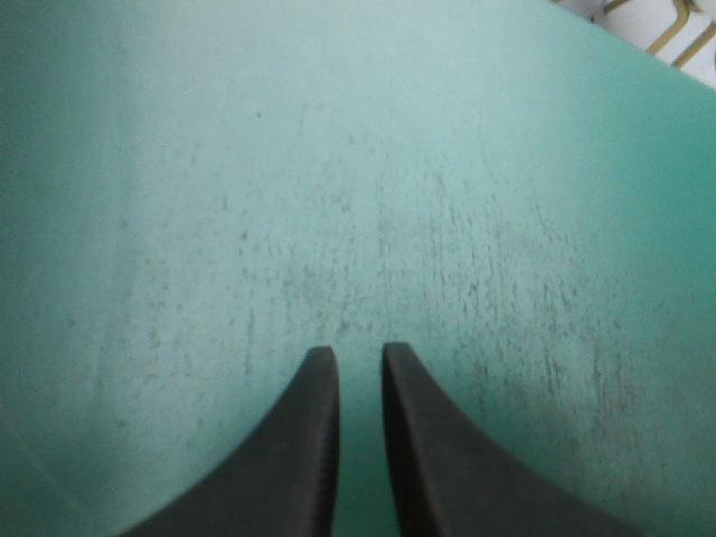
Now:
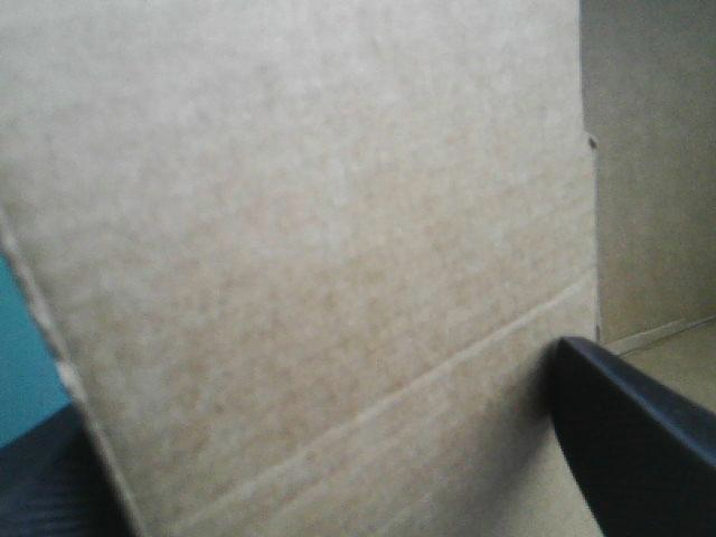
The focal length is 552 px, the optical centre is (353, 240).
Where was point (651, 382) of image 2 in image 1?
on the gripper
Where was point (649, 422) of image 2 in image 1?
on the gripper
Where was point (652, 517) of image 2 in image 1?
on the gripper
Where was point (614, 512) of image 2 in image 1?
on the gripper
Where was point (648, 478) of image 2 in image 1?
on the gripper
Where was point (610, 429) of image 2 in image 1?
on the gripper
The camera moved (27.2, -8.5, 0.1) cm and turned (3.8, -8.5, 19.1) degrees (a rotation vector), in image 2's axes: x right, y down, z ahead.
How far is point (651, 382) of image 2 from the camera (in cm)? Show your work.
Same point in image 1: it moves with the camera, so can't triangulate
Depth by eye ≈ 9.5 cm
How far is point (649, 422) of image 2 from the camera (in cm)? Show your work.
Same point in image 1: it moves with the camera, so can't triangulate
Depth by eye ≈ 8.5 cm
